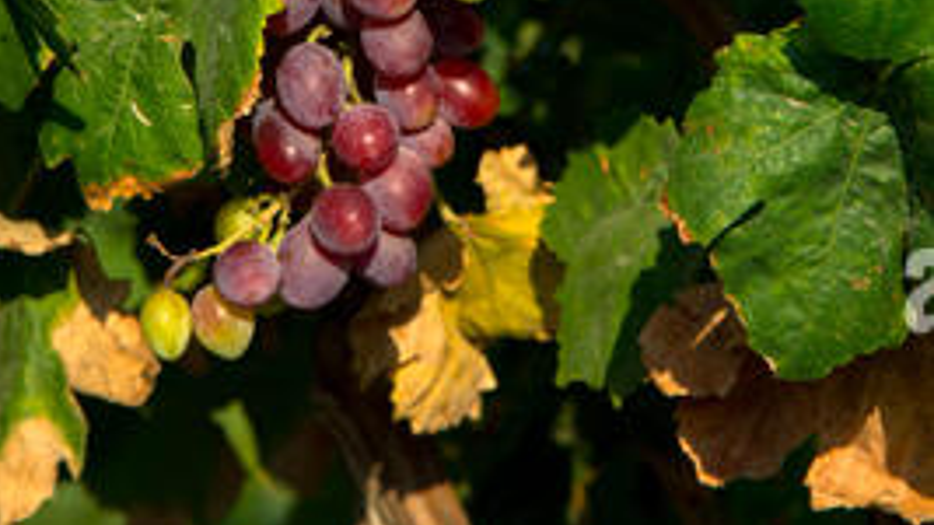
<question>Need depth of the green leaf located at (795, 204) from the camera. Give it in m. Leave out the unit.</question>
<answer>0.738</answer>
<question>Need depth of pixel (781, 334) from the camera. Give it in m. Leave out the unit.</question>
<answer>0.732</answer>
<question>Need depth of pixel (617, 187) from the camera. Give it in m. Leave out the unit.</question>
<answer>0.927</answer>
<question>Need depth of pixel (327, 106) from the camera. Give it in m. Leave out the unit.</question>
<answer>0.790</answer>
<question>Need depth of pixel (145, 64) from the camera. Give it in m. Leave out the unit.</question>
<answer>0.788</answer>
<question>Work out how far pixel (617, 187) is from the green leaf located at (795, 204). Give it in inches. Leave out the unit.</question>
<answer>7.6</answer>
